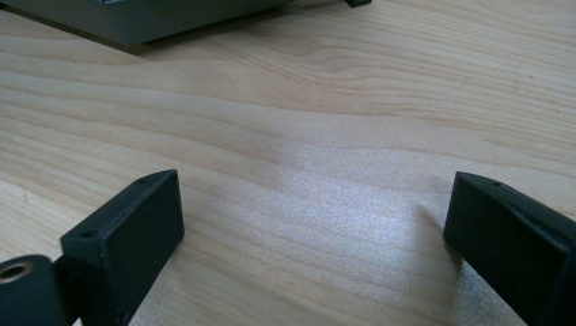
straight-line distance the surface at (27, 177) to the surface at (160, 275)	1.8 inches.
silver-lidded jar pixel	No silver-lidded jar in view.
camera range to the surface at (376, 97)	3.5 inches.
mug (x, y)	No mug visible.
